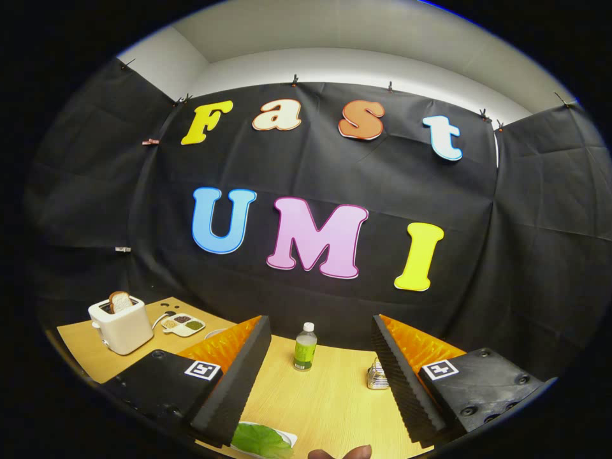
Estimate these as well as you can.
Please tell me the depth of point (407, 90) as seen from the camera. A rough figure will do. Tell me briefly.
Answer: Somewhere near 756 millimeters.
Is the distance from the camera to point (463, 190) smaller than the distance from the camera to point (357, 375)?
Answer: no
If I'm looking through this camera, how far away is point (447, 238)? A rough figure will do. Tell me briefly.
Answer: 698 millimeters.
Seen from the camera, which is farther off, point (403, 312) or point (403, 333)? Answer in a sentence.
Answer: Point (403, 312) is more distant.
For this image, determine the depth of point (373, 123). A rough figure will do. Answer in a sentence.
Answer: I'd estimate 777 millimeters.
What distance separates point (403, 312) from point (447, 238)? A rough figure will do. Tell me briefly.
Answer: 389 millimeters or so.
